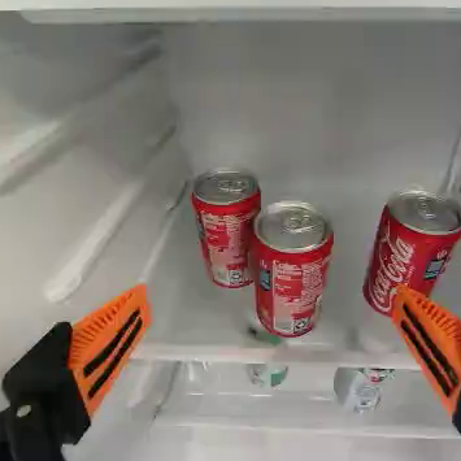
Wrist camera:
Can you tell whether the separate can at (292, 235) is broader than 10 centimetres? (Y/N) N
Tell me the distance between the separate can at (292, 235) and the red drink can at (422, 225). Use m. Approximately 0.092 metres.
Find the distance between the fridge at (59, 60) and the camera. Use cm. The depth is 19.8 centimetres.
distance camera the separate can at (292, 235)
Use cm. About 20.8 centimetres from the camera.
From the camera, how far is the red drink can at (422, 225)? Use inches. 8.5 inches from the camera.
